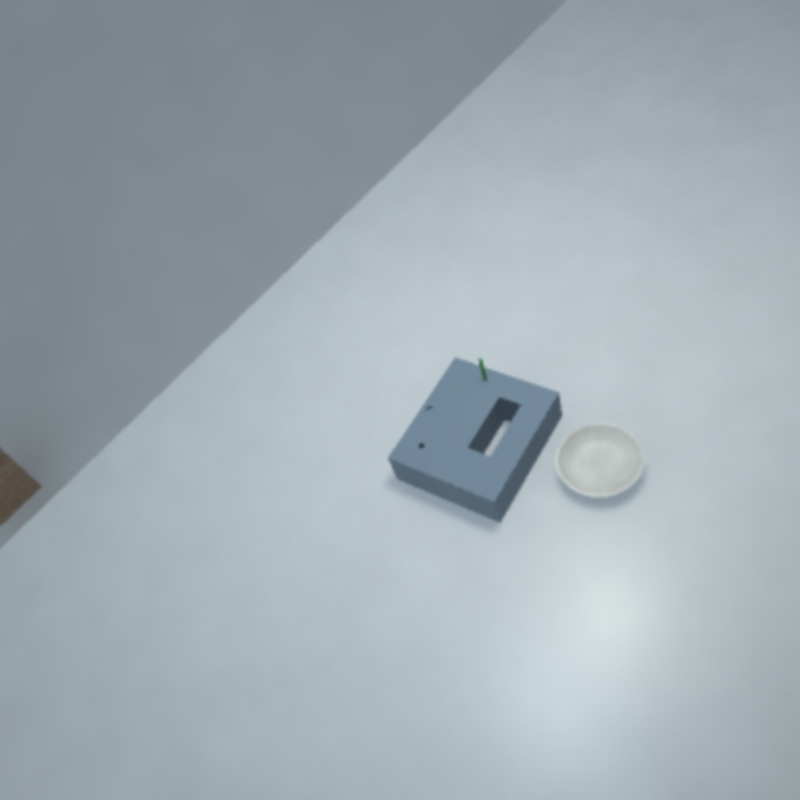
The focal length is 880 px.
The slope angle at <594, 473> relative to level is 1 deg.
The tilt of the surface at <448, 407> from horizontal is 0 deg.
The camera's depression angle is 51 deg.
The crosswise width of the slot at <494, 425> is 0.026 m.
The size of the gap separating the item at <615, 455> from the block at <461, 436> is 0.019 m.
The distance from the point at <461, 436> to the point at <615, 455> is 0.153 m.
